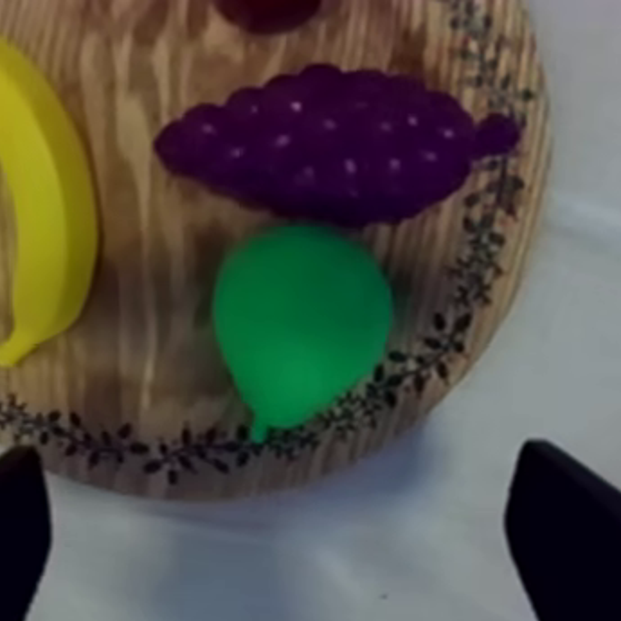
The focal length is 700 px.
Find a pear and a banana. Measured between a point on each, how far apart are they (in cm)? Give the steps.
Pear: at (297, 321), depth ≈ 25.6 cm
Banana: at (35, 197), depth ≈ 26.7 cm
Offset in the image plane ≈ 11.7 cm
Depth offset = 26.7 - 25.6 = 1.1 cm
Total distance = √(offset in the image plane² + depth offset²) = √(11.7² + 1.1²) = 11.8 cm
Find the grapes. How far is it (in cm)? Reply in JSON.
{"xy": [323, 141], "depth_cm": 23.7}
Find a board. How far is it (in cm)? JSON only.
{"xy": [128, 270], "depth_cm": 31.4}
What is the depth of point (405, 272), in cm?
30.2
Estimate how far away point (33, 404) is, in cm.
32.3
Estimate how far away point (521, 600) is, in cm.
34.5
